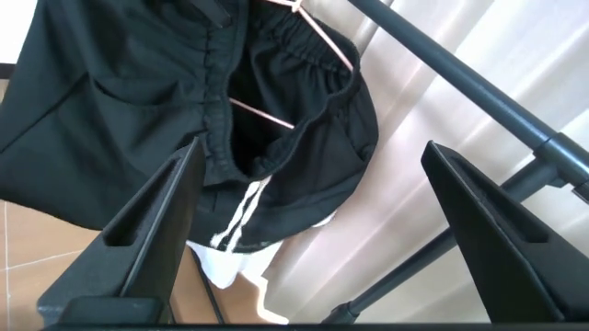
What's the distance from my viewpoint to the surface at x=241, y=314? Report lengths in centimetres. 111.5 cm
